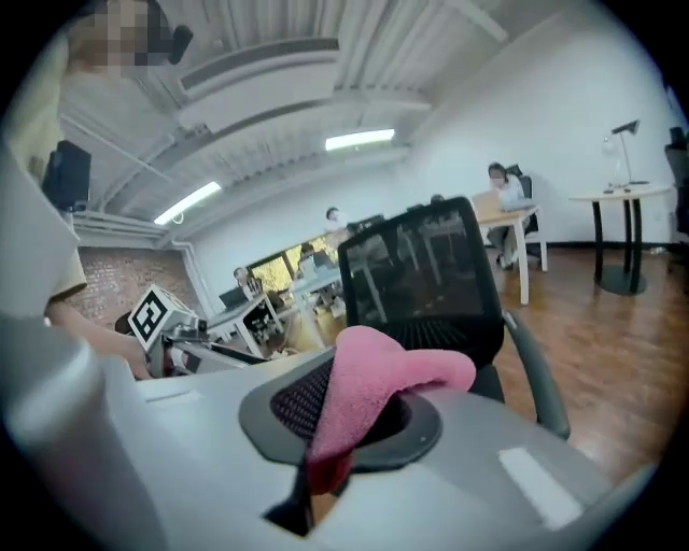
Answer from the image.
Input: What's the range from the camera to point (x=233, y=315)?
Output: 1.336 metres, roughly.
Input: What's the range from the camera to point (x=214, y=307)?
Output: 2.767 metres, roughly.
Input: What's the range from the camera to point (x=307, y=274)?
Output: 1.426 metres, roughly.
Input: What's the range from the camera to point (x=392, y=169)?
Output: 3.303 metres, roughly.
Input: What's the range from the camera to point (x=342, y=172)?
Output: 3.067 metres, roughly.
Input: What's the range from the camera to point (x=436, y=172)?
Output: 2.576 metres, roughly.
